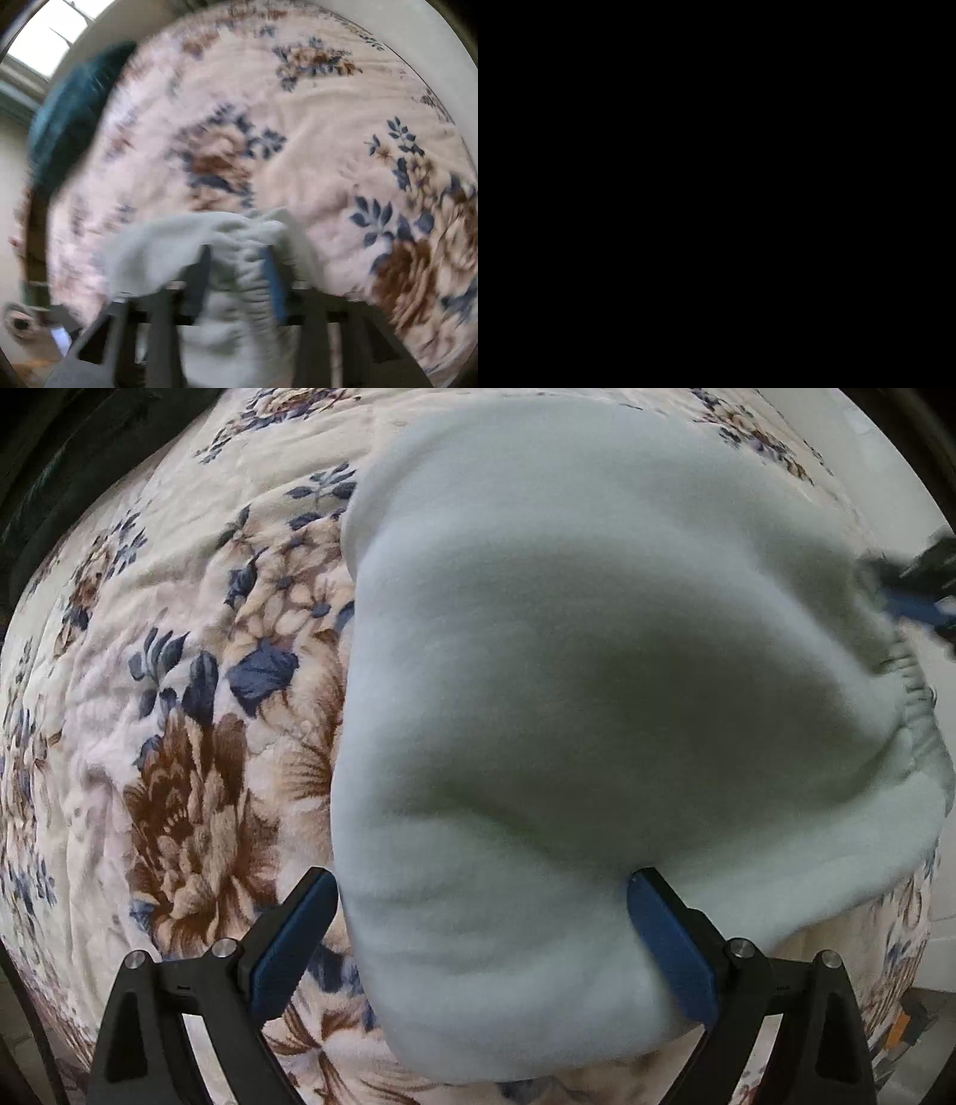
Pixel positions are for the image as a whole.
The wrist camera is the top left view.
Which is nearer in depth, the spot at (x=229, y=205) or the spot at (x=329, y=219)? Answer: The spot at (x=329, y=219) is nearer the lens.
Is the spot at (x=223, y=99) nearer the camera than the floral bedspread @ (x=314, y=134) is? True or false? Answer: false
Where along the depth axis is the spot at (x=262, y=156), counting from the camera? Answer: Around 10.5 inches.
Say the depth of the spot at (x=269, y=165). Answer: Roughly 10.2 inches.
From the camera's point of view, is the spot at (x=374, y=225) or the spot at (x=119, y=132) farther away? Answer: That's the spot at (x=119, y=132).
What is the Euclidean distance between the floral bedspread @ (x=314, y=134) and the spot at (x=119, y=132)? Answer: Around 21.5 inches.
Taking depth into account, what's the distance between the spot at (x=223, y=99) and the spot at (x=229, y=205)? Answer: Looks like 8.6 inches.
